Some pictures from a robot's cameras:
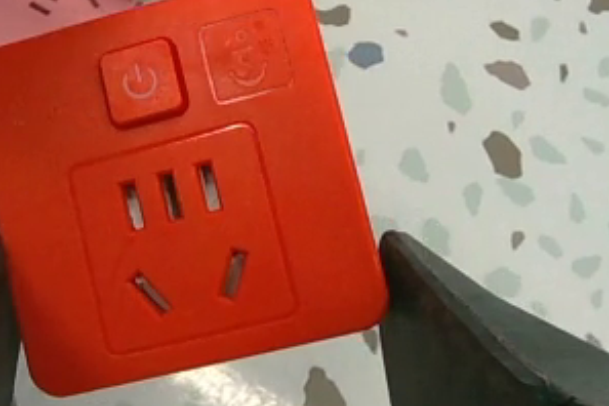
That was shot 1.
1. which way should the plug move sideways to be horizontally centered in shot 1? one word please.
right
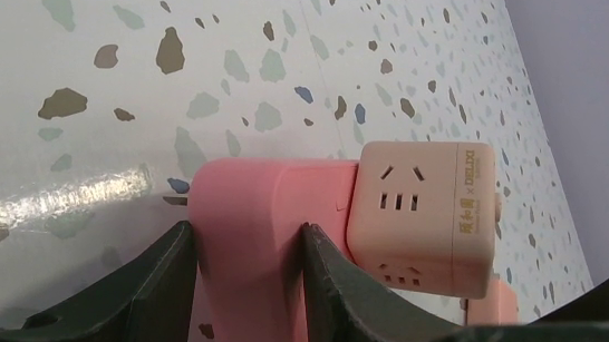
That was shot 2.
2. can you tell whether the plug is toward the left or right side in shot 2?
right
